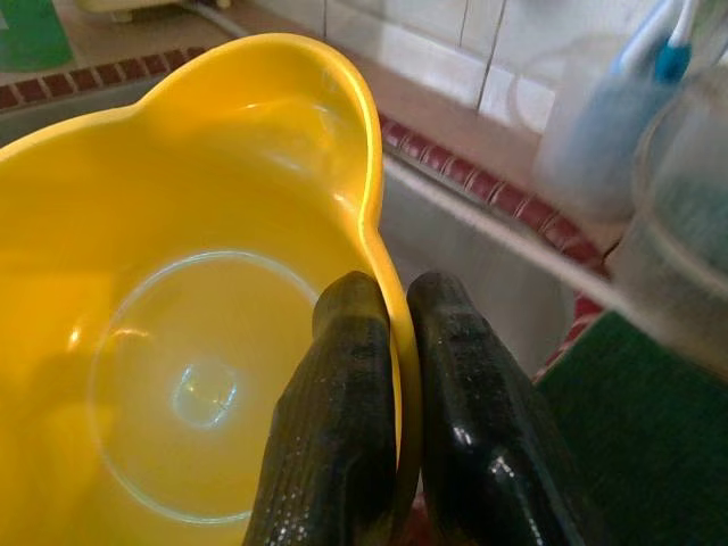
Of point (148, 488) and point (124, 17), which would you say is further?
point (124, 17)

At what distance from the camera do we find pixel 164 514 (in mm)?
135

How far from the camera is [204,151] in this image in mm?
120

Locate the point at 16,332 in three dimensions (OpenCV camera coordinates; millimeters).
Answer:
(-96, 18, 127)

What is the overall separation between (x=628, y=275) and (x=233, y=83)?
6.79 inches

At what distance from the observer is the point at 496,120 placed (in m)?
0.337

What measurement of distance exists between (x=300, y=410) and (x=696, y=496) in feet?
0.429

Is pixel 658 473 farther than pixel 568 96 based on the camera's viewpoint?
No

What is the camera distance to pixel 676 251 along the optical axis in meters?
0.168

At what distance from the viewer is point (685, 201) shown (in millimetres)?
167

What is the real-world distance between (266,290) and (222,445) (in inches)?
1.90

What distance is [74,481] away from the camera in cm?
13.4

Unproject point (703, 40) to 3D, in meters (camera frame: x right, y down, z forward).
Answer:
(0.136, -0.091, 0.182)

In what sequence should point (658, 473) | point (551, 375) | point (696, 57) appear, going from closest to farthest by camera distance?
1. point (658, 473)
2. point (551, 375)
3. point (696, 57)

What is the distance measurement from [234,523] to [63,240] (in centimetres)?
9.3

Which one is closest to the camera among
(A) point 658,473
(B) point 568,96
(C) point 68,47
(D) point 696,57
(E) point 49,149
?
(E) point 49,149

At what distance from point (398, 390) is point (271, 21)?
47.8 cm

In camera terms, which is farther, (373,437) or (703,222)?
(703,222)

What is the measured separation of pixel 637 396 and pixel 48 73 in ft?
1.458

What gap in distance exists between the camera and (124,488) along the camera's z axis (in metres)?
0.138

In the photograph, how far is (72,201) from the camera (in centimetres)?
11.8

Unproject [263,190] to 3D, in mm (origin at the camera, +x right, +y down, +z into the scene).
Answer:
(-28, -22, 128)

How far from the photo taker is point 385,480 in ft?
0.186
